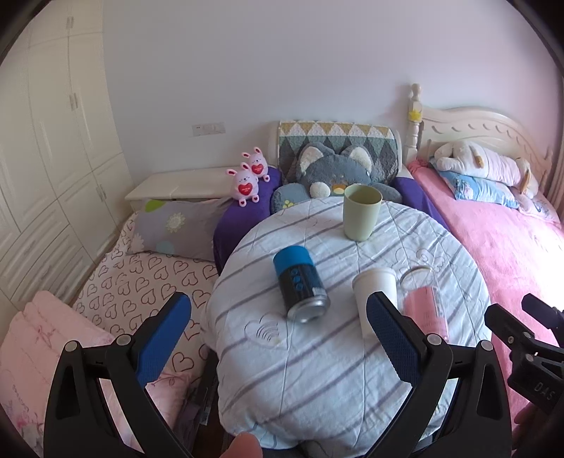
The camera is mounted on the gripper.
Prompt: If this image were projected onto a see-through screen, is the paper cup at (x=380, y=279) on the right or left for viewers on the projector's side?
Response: Right.

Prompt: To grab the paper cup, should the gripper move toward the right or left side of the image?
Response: Right.

